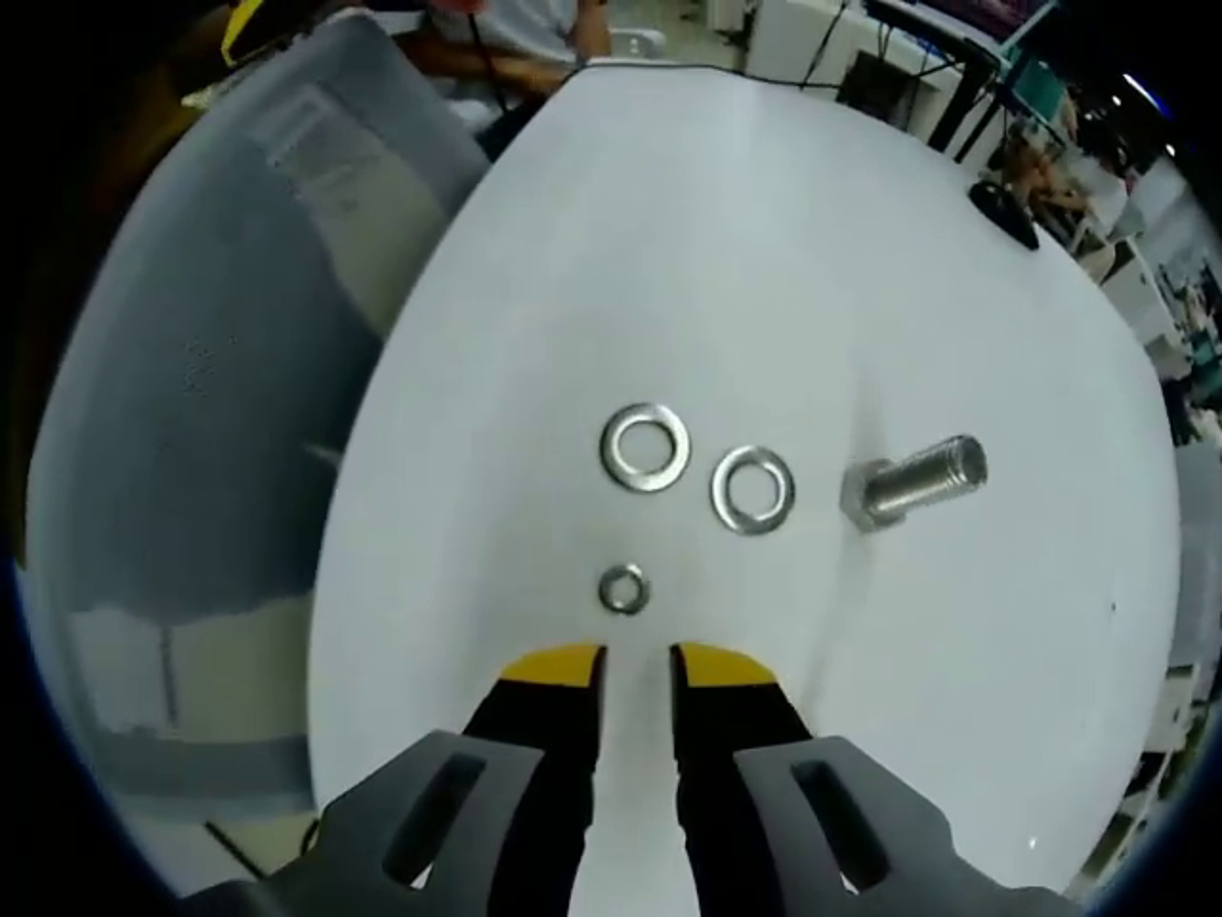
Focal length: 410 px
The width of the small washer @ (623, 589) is 1.9 centimeters.
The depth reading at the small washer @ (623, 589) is 14.6 centimeters.
